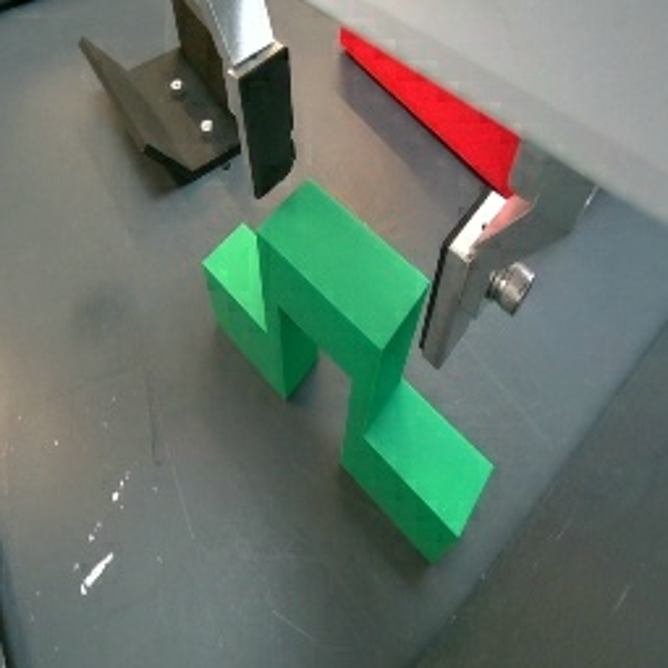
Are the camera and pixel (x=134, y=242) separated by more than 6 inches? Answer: Yep.
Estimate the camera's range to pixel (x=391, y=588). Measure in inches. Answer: 8 inches.
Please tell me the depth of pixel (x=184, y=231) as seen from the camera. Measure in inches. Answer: 11 inches.
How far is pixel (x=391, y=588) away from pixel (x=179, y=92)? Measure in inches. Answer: 13 inches.
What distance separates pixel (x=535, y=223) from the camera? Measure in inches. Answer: 4 inches.
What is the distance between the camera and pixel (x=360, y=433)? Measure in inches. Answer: 7 inches.
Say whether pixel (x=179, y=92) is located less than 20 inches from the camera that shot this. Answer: Yep.
